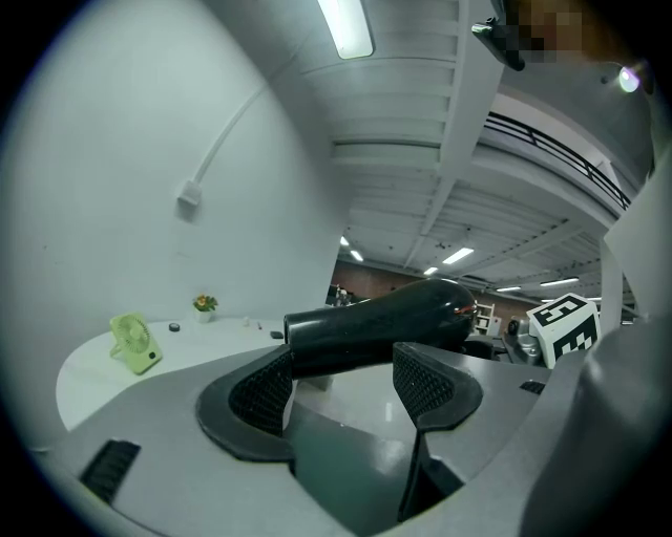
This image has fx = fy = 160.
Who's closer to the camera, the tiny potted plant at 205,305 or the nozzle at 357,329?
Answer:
the nozzle
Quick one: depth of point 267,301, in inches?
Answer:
46.3 in
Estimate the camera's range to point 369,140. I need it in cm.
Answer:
137.1 cm
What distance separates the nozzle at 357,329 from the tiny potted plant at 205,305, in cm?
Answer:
87.8 cm
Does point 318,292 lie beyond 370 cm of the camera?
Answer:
no
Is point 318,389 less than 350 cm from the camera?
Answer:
yes
